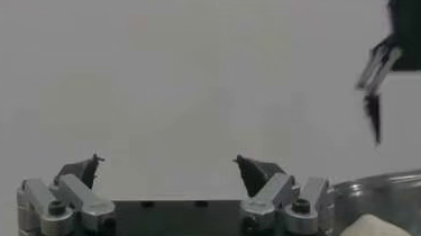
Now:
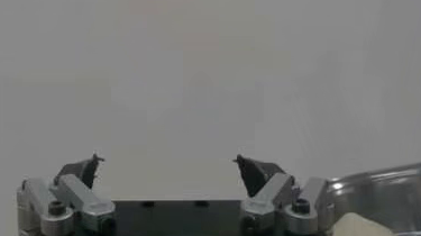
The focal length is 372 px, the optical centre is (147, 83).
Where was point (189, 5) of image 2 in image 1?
[207, 2]
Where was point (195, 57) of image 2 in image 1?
[213, 55]
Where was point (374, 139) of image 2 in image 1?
[390, 141]
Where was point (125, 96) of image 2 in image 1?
[142, 91]
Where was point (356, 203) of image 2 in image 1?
[373, 205]
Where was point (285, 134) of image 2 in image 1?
[301, 133]
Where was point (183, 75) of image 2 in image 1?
[200, 73]
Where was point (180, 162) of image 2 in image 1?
[195, 159]
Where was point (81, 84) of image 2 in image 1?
[98, 79]
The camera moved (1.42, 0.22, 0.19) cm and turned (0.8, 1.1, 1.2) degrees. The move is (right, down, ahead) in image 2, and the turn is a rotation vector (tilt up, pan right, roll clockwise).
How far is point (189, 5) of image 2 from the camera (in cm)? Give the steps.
Same point in image 1: (207, 2)
Lens distortion: small
Without the rotation = (207, 2) rotated by (-0.8, -1.1, -1.2) degrees = (198, 6)
Disparity in x = 198 - 189 = 9 px, too small to triangulate
Estimated depth: about 55.5 cm
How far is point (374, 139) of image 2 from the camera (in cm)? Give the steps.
Same point in image 1: (390, 141)
Lens distortion: small
Without the rotation = (390, 141) rotated by (-0.8, -1.1, -1.2) degrees = (382, 141)
Disparity in x = 382 - 374 = 8 px, too small to triangulate
Estimated depth: about 61.2 cm
